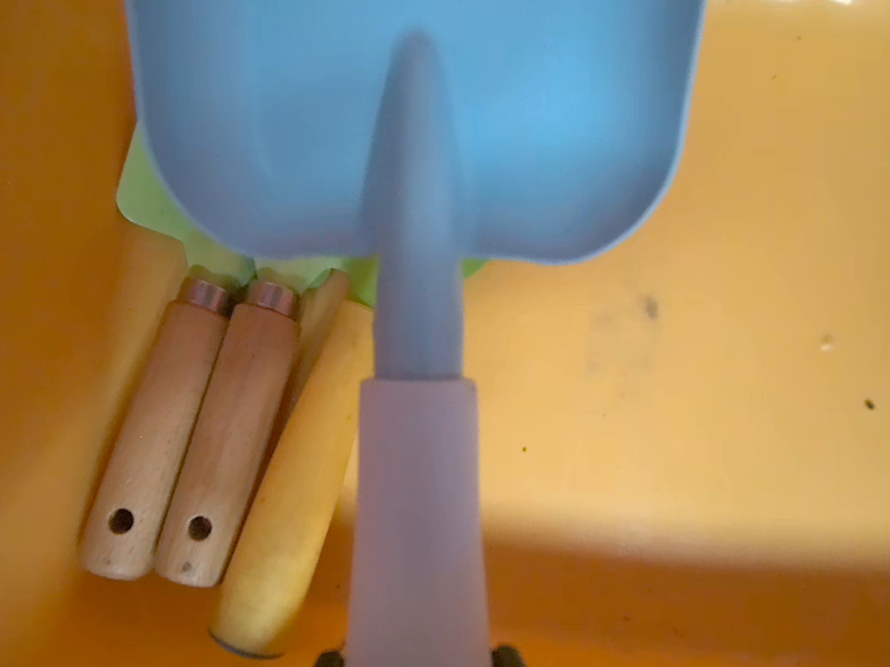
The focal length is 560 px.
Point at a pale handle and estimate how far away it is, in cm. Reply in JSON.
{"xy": [164, 408], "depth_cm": 16.7}
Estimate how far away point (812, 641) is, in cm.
18.0
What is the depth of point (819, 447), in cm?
18.0
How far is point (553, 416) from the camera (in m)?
0.185
